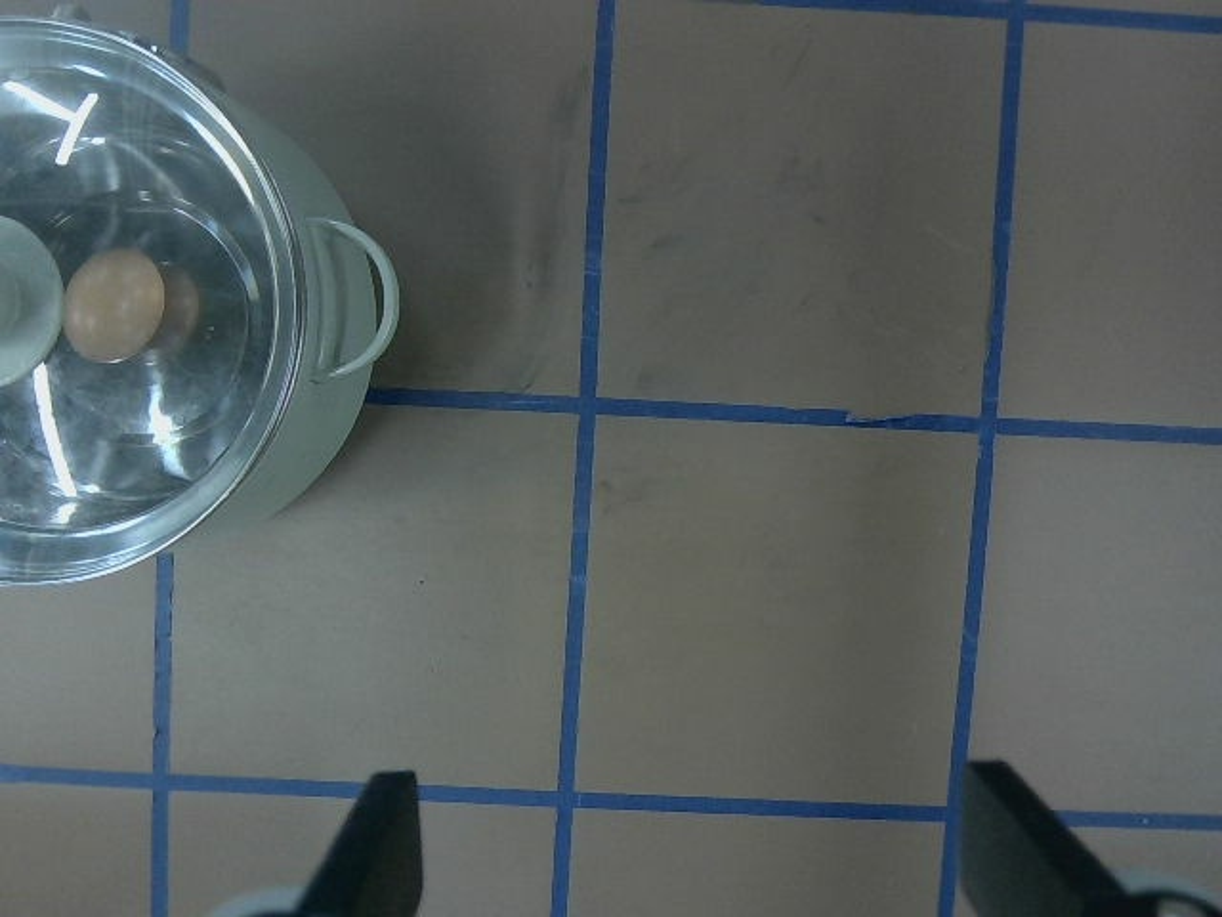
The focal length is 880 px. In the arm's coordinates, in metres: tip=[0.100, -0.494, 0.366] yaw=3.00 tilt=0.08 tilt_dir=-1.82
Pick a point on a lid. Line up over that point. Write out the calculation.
Lid: at (149, 304)
Spot straight below the gripper: (633, 546)
Offset right in the picture ≈ -0.242 m
Offset up in the picture ≈ 0.135 m
Picture right, in the arm's axes = (cos(yaw), sin(yaw)) = (cos(3.00), sin(3.00)) = (-0.990, 0.141)
Picture up, in the arm's axes = (-sin(yaw), cos(yaw)) = (-0.141, -0.990)
Move = offset right * picture right + offset up * picture up = -0.242 * (-0.990, 0.141) + 0.135 * (-0.141, -0.990) = (0.221, -0.168) m
New position = tip + move = (0.100, -0.494) + (0.221, -0.168) = (0.321, -0.662) m
Length of the move = sqrt(0.221^2 + (-0.168)^2) = 0.278 m
Lined up before moving (within 0.02 m)? 0.278 >= 0.02, so no
